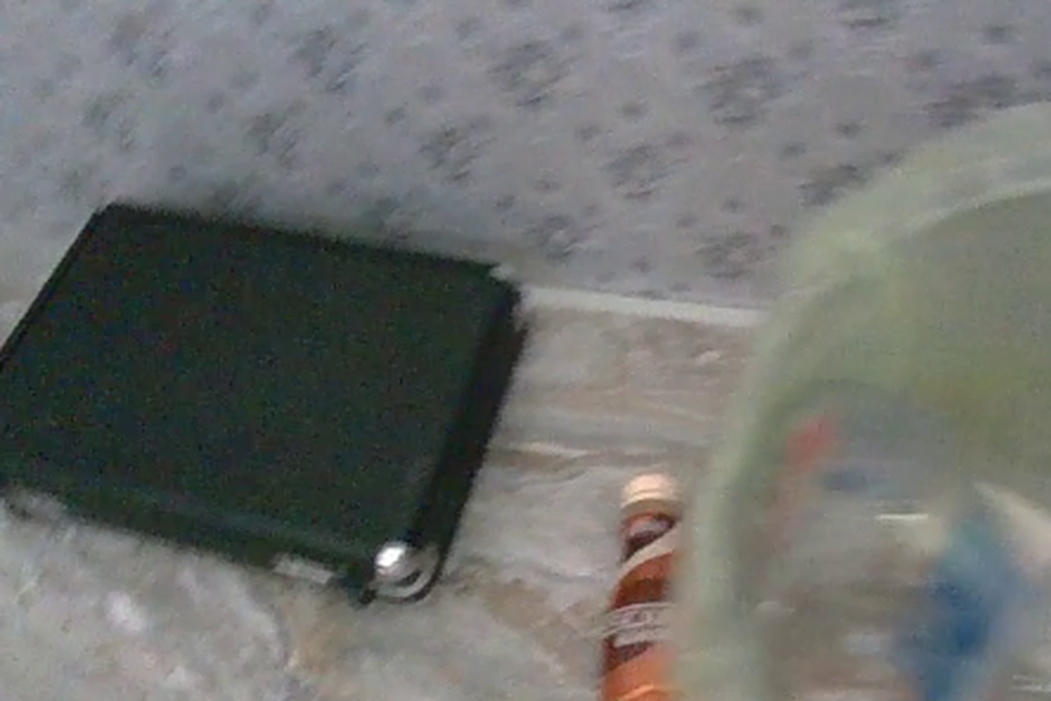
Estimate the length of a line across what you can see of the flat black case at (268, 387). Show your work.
Actual size ≈ 29.8 cm
Opposite edges: (24, 316), (485, 450)
Size in pixels = sqrt((485 - 24)^2 + (450 - 316)^2) = 480 px
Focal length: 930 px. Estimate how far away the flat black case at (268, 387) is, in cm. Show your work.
Distance from the camera = focal length * actual size / size in pixels = 930 * 29.8 / 480 = 57.7 cm
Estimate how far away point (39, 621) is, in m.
0.536
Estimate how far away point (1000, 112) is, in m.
0.462
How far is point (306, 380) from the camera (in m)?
0.528
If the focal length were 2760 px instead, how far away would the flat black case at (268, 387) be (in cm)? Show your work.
Distance from the camera = focal length * actual size / size in pixels = 2760 * 29.8 / 480 = 171.3 cm
